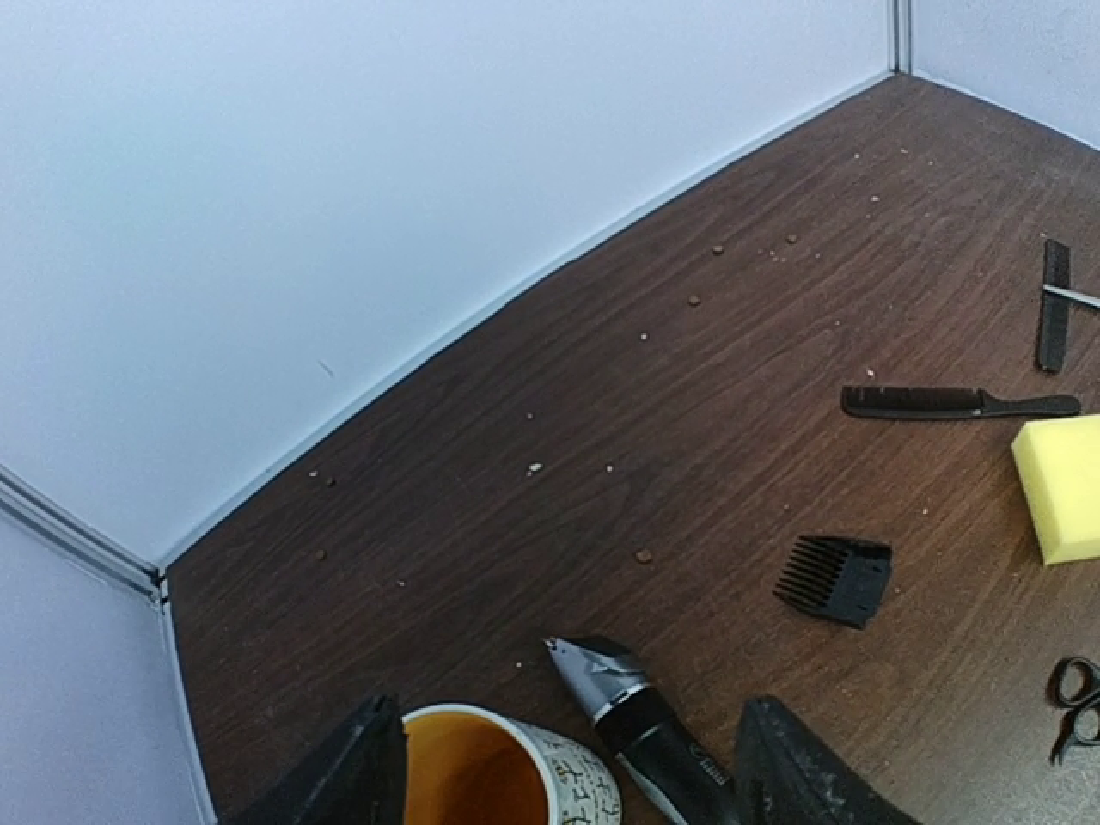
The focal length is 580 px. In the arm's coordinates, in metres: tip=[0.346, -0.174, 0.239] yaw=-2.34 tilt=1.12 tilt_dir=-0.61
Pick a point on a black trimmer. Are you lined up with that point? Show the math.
Black trimmer: pixel (662, 753)
Where the gripper would land if it went straight down: (693, 783)
Gap right in the image ≈ -0.015 m
Gap up in the image ≈ 0.017 m
Image right, in the arm's axes = (cos(yaw), sin(yaw)) = (cos(-2.34), sin(-2.34)) = (-0.696, -0.718)
Image up, in the arm's axes = (-sin(yaw), cos(yaw)) = (0.718, -0.696)
Move = gap right · image right + gap up · image up = -0.015 · (-0.696, -0.718) + 0.017 · (0.718, -0.696) = (0.023, -0.001) m
Target = tip + move = (0.346, -0.174) + (0.023, -0.001) = (0.369, -0.175) m
Length of the move = √(0.023² + (-0.001)²) = 0.023 m
Lined up (within 0.02 m)? 0.023 ≥ 0.02, so no
